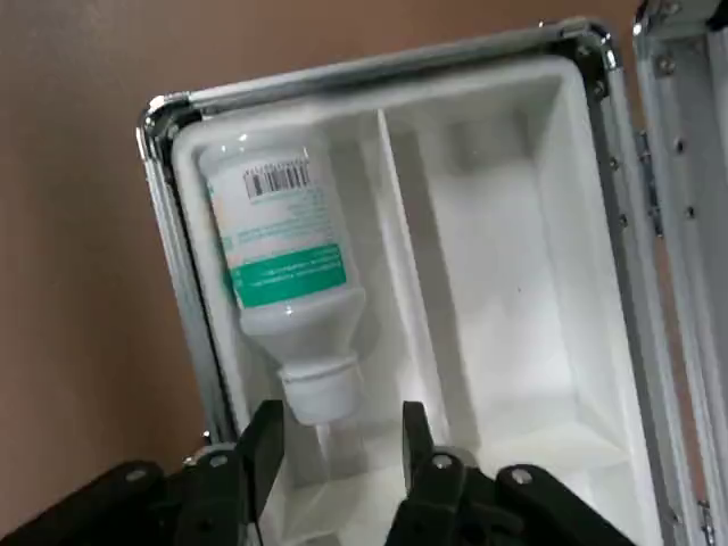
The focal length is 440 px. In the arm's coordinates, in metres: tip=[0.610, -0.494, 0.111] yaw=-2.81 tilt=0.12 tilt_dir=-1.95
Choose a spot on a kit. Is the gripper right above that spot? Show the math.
Kit: at (501, 228)
Going straight down, the gripper lands at: (342, 422)
Offset right in the picture ≈ 0.067 m
Offset up in the picture ≈ 0.071 m
Picture right, in the arm's axes = (cos(yaw), sin(yaw)) = (cos(-2.81), sin(-2.81)) = (-0.946, -0.326)
Picture up, in the arm's axes = (-sin(yaw), cos(yaw)) = (0.326, -0.946)
Move = offset right × picture right + offset up × picture up = 0.067 × (-0.946, -0.326) + 0.071 × (0.326, -0.946) = (-0.040, -0.089) m
Target = tip + move = (0.610, -0.494) + (-0.040, -0.089) = (0.570, -0.583) m
Distance to move = √((-0.040)² + (-0.089)²) = 0.098 m
Lined up (within 0.02 m)? 0.098 ≥ 0.02, so no
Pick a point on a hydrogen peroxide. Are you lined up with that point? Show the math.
Hydrogen peroxide: at (284, 256)
Going straight down, the gripper lands at: (342, 422)
Offset right in the picture ≈ -0.019 m
Offset up in the picture ≈ 0.058 m
Picture right, in the arm's axes = (cos(yaw), sin(yaw)) = (cos(-2.81), sin(-2.81)) = (-0.946, -0.326)
Picture up, in the arm's axes = (-sin(yaw), cos(yaw)) = (0.326, -0.946)
Move = offset right × picture right + offset up × picture up = -0.019 × (-0.946, -0.326) + 0.058 × (0.326, -0.946) = (0.037, -0.049) m
Target = tip + move = (0.610, -0.494) + (0.037, -0.049) = (0.647, -0.543) m
Distance to move = √(0.037² + (-0.049)²) = 0.061 m
Lined up (within 0.02 m)? 0.061 ≥ 0.02, so no
